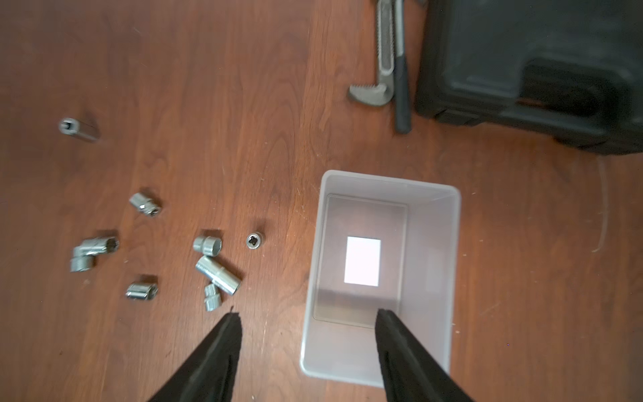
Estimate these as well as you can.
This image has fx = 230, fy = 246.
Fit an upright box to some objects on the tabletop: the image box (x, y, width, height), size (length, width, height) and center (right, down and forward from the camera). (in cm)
1. silver metal socket: [193, 236, 29, 21]; [2.5, 1.8, 1.8]; [-12.4, 4.5, 24.4] cm

